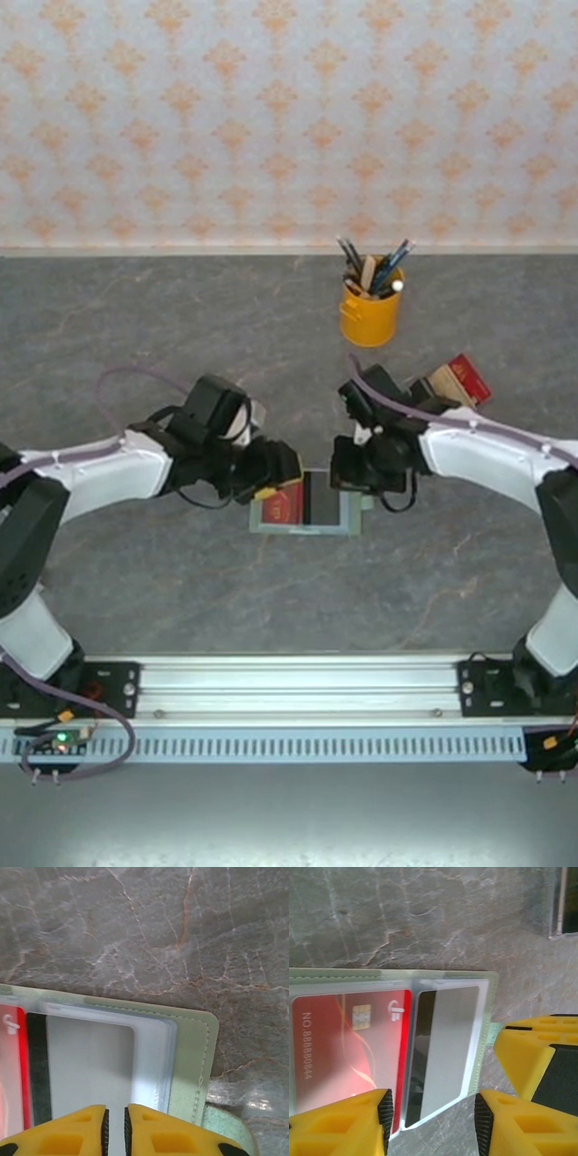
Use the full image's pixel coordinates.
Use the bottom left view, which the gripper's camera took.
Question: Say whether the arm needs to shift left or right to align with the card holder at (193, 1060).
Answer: right

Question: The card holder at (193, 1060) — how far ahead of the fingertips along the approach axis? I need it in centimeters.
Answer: 2.3

